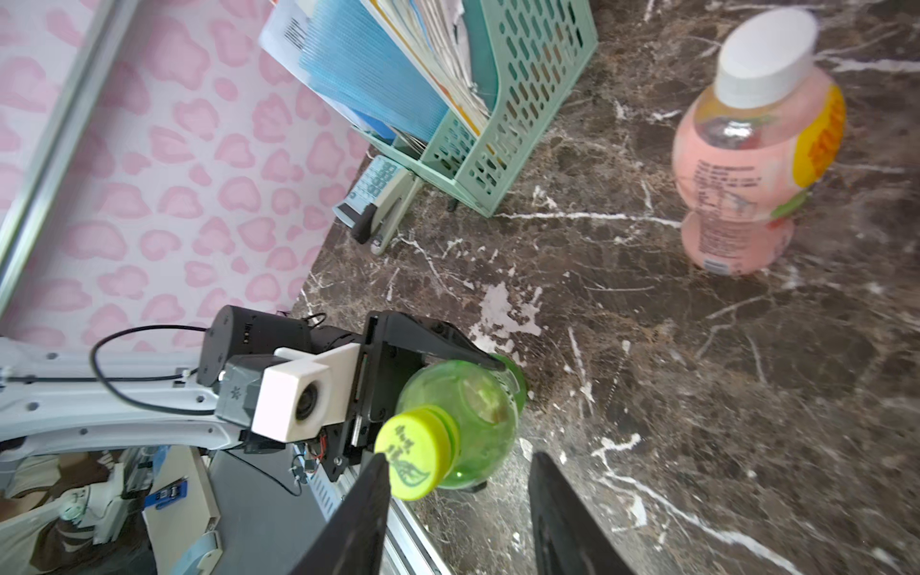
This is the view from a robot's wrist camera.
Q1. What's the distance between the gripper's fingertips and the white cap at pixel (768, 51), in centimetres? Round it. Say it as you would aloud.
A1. Nineteen centimetres

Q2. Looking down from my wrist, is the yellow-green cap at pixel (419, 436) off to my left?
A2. Yes

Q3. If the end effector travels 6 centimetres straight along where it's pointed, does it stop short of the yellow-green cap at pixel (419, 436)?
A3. No

